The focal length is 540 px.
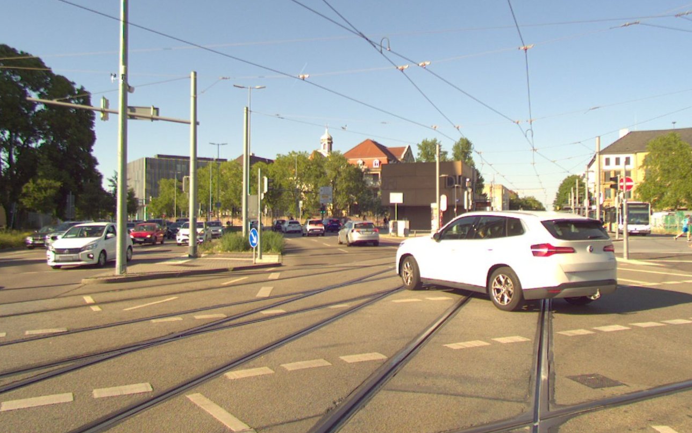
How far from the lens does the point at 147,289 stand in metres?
12.6

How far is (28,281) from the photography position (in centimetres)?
1539

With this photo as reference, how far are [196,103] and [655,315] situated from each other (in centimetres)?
1771

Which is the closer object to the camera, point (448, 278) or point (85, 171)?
point (448, 278)

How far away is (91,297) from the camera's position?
11.2m

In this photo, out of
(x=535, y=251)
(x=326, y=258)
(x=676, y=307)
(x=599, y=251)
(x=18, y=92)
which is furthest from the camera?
(x=18, y=92)

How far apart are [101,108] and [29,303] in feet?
41.2

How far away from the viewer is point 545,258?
26.8 feet

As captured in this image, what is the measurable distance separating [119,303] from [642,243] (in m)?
9.22

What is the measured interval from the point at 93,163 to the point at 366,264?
49503mm

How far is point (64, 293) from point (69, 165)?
50598mm

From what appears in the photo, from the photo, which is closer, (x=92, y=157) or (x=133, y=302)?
(x=133, y=302)

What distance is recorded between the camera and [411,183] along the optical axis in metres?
60.1

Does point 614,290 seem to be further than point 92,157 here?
No

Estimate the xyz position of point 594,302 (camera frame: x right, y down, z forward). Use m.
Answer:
(3.58, 1.21, 7.78)

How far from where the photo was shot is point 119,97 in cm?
1374

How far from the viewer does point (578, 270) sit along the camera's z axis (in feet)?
25.5

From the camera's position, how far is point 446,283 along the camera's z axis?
1024 centimetres

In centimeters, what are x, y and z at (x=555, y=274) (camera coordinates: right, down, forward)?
(308, 83, 795)

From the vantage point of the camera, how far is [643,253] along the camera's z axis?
8.35 m

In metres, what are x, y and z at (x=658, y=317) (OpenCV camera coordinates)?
(5.09, 1.60, 8.82)

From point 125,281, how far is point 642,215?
4697 centimetres

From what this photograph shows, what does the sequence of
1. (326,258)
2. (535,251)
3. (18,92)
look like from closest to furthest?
(535,251) → (326,258) → (18,92)
